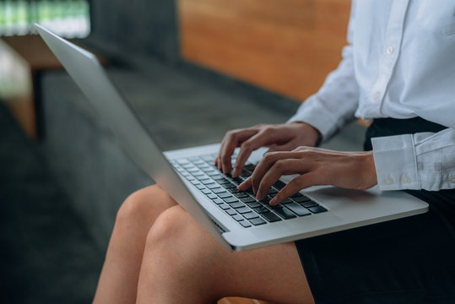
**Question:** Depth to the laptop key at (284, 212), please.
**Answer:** 95.6 centimetres.

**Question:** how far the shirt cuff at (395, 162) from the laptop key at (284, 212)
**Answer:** My estimate is 15.6 centimetres.

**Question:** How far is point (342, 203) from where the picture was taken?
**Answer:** Close to 97.6 centimetres.

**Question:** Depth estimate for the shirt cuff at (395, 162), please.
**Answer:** I'd say 101.1 centimetres.

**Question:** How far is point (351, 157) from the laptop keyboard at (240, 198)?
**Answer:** Estimated: 14.0 centimetres.

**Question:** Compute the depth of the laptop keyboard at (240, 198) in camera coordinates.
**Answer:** The depth is 100.7 centimetres.

